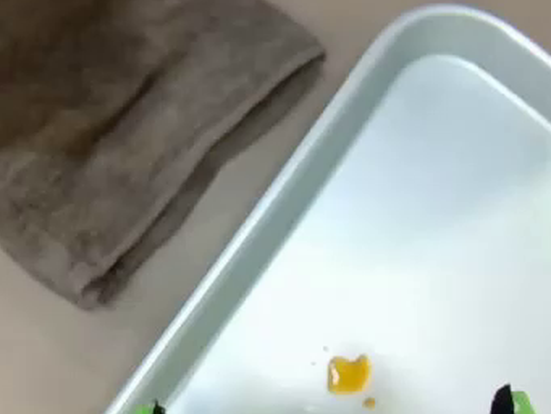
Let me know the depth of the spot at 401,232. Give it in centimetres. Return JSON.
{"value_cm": 25.7}
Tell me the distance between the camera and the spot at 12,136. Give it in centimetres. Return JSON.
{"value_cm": 23.8}
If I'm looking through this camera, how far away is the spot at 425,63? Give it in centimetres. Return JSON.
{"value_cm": 27.6}
